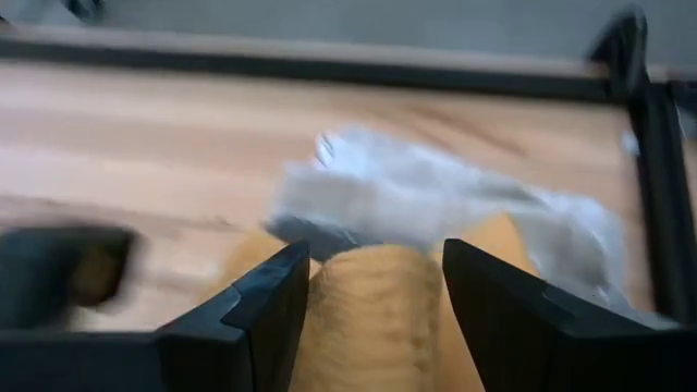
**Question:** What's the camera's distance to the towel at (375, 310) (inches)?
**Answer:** I'd estimate 5in.

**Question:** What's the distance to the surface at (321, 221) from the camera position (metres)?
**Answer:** That's 0.26m.

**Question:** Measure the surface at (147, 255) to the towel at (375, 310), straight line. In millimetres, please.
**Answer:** Just about 240mm.

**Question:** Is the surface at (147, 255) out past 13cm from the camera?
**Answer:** yep

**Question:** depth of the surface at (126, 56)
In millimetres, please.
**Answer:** It's about 363mm away.

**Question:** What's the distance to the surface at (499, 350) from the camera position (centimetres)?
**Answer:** Depth: 8cm.

